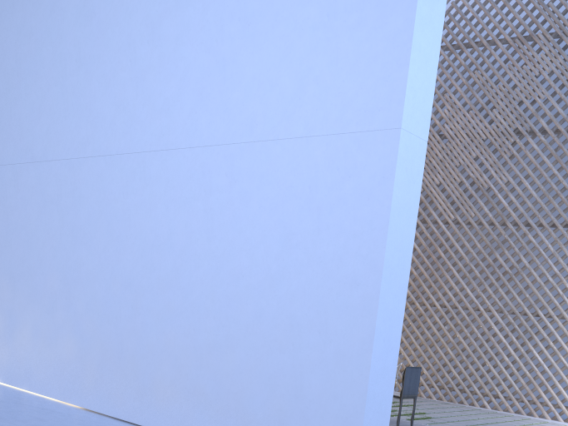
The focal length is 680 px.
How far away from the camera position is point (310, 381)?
9.19 feet

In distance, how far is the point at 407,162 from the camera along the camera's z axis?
2.77m

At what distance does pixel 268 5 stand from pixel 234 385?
1.60 metres

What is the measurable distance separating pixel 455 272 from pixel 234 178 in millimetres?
3850

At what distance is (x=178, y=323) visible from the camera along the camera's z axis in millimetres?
3414

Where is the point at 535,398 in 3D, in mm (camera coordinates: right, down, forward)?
(2260, 1593, 5912)

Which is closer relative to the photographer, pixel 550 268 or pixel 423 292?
pixel 550 268

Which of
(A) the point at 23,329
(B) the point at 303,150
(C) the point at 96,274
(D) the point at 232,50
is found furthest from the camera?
(A) the point at 23,329

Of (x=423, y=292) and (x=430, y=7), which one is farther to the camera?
(x=423, y=292)

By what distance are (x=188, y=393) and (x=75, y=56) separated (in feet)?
6.68

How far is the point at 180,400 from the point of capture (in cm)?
332

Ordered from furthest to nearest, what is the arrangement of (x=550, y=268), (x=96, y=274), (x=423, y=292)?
(x=423, y=292) > (x=550, y=268) > (x=96, y=274)

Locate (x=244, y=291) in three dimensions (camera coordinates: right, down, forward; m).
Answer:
(-0.18, 0.34, 3.14)

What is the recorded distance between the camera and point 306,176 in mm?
3008

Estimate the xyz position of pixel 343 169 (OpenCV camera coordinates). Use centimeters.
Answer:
(23, -15, 288)

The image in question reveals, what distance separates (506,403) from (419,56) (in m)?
4.21

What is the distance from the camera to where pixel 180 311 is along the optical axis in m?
3.41

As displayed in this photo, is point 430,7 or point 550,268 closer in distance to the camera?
point 430,7

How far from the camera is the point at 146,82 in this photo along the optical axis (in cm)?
382

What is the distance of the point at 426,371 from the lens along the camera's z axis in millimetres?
6571

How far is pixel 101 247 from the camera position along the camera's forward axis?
3929 millimetres

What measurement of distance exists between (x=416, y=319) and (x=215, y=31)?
13.2 ft

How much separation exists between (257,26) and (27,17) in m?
1.97
